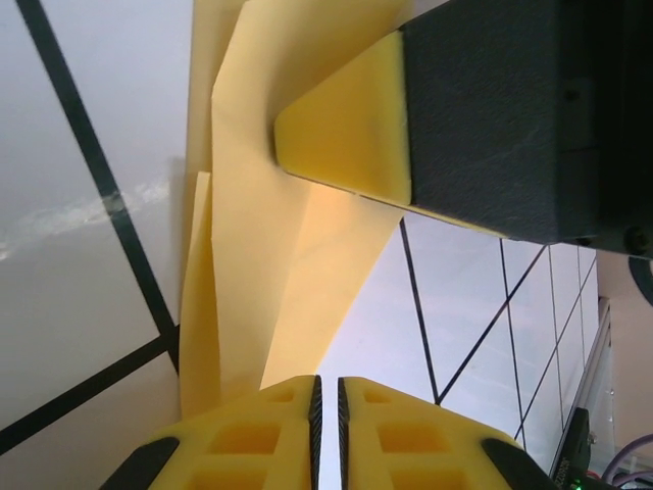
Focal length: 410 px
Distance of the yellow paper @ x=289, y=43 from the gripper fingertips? 9.4 centimetres
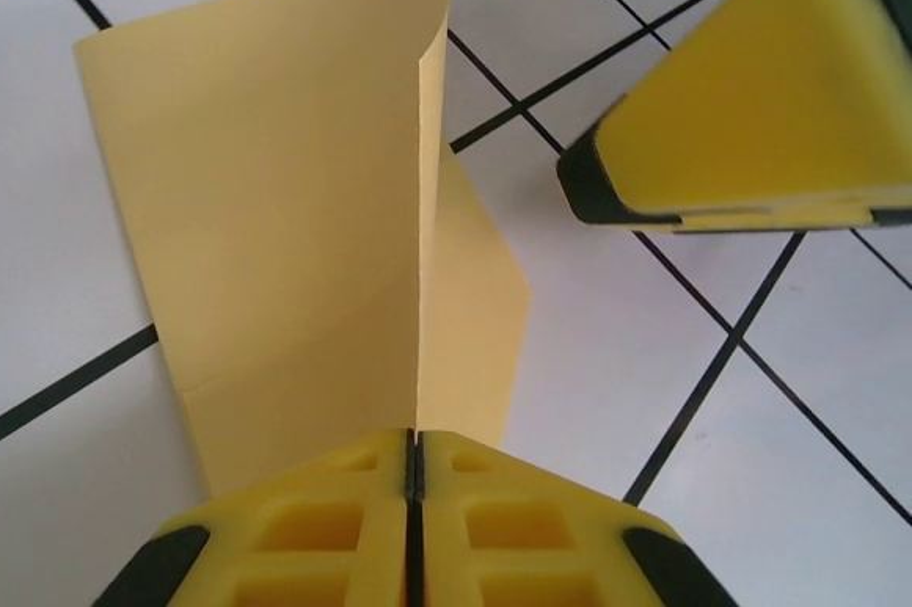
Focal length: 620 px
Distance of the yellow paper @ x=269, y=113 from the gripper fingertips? 10.6 centimetres
